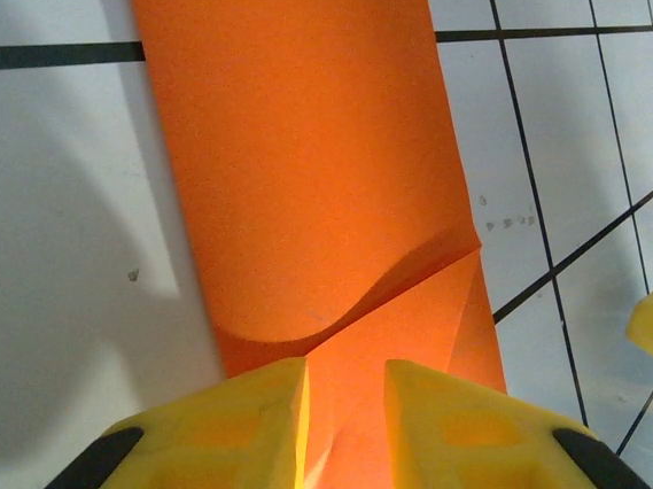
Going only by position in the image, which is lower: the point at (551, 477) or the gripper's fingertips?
The point at (551, 477) is lower in the image.
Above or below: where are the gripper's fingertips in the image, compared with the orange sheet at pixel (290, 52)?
The gripper's fingertips appear below the orange sheet at pixel (290, 52) in the image.
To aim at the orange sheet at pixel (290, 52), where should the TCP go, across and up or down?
That's 0.014 m to the left and 0.058 m up.
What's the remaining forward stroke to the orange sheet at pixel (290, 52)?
Close to 0.053 m.
